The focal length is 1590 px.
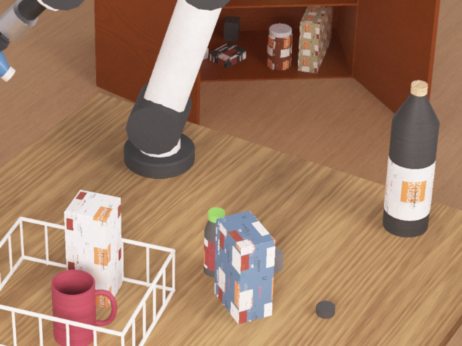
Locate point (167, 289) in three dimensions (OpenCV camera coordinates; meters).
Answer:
(-0.114, 0.210, 2.867)

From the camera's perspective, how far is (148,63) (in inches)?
178.44

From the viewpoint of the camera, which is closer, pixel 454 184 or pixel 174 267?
pixel 174 267

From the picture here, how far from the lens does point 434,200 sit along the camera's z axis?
4256 mm

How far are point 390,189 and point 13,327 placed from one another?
0.770m

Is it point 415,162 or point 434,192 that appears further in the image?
point 434,192

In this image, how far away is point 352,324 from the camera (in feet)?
9.196

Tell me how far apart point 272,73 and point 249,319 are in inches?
81.65

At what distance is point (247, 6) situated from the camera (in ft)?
15.200

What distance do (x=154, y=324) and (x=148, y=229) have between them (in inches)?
11.65

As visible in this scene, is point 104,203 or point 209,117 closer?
point 104,203

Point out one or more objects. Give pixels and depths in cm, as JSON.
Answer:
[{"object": "box", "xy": [244, 267], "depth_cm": 273.0}, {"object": "bottle", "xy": [411, 165], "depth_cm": 294.1}]

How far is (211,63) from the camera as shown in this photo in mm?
4842

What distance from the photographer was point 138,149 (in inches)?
126.13

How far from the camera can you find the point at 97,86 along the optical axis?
4.717 metres

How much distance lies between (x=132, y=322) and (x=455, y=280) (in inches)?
24.90

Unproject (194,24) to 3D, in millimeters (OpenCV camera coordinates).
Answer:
(-69, -281, 3004)

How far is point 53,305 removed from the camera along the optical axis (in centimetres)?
270.3
